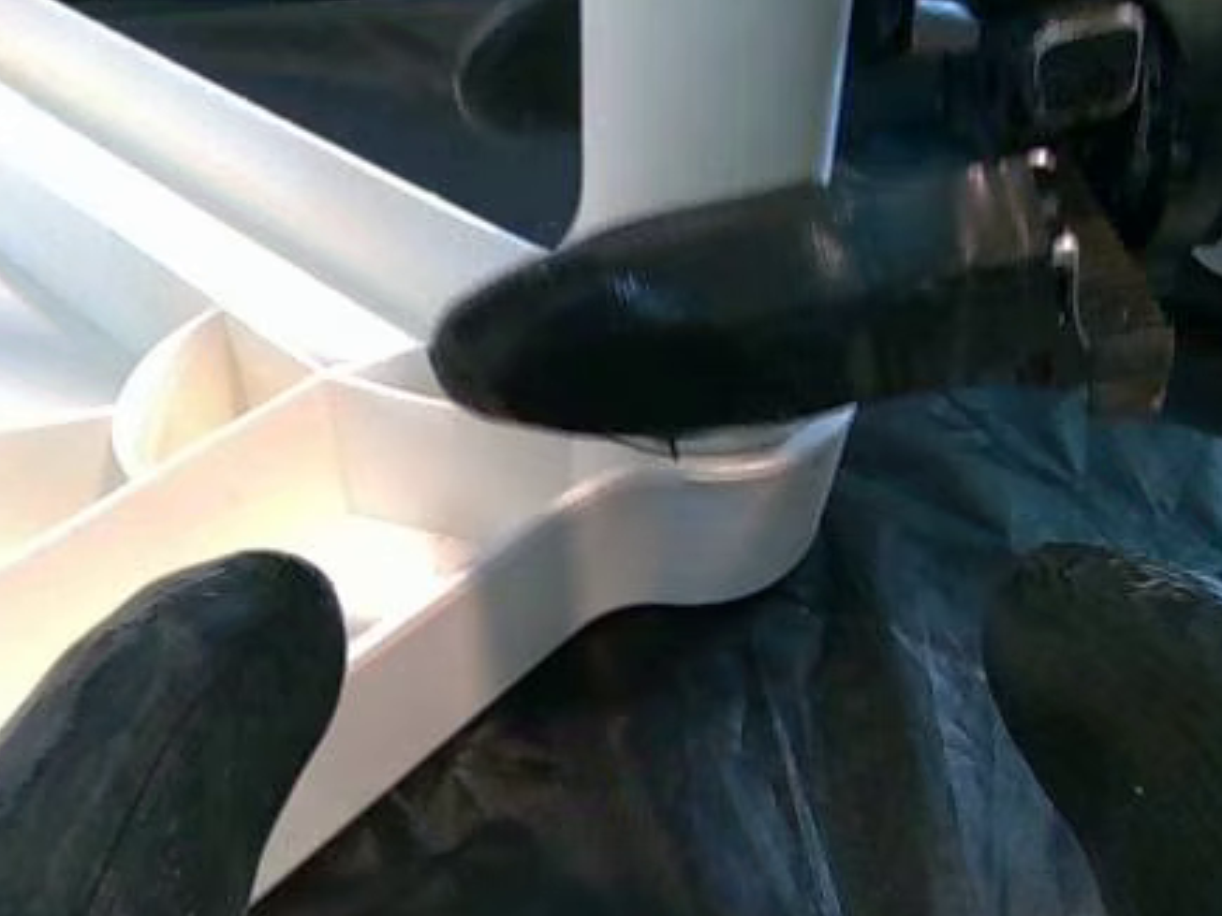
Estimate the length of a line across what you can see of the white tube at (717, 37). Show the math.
Physical size ≈ 3.2 cm
Opposite edges: (583, 35), (844, 39)
Size in pixels = √((844 − 583)² + (39 − 35)²) = 261 px
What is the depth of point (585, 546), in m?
0.17
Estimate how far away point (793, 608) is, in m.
0.20
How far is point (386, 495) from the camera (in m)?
0.18
